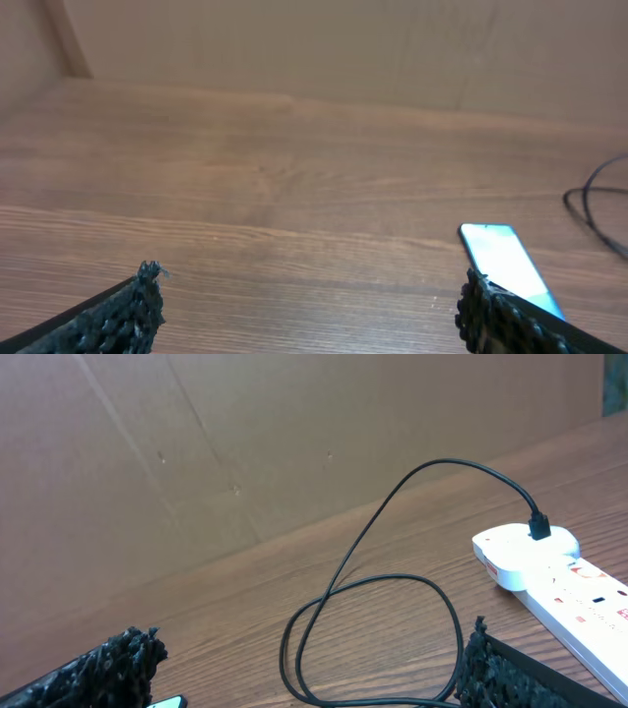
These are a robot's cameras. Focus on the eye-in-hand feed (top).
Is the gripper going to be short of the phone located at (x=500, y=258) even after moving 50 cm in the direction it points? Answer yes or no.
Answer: No.
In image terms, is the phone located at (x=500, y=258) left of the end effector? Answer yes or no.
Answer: No.
